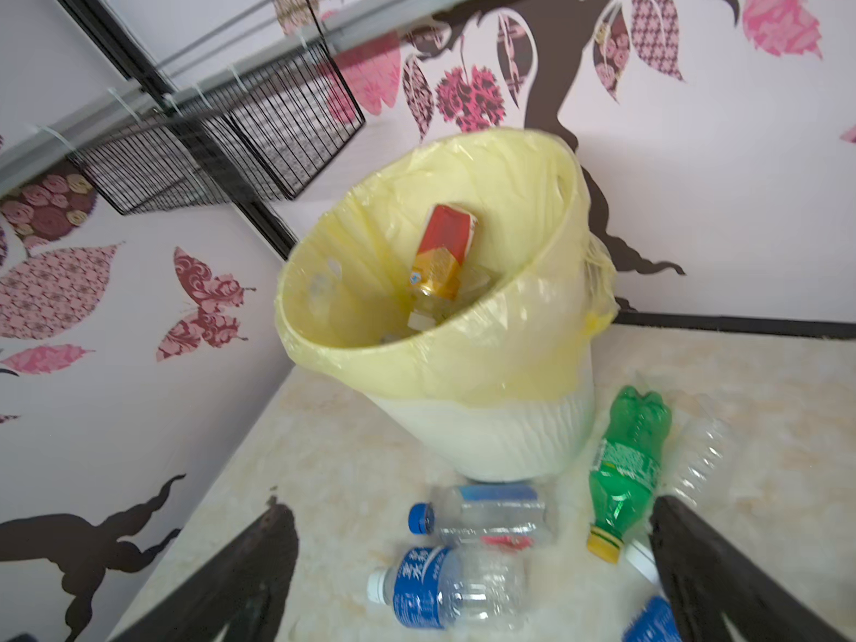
With the camera's leftward direction counted as positive, is the sideways correction the gripper needs to line up with the green bottle at (624, 472) positive or negative?
1. negative 2. positive
1
Which side of the gripper, left or right, faces toward the green bottle at (624, 472) in the camera image?
1. left 2. right
2
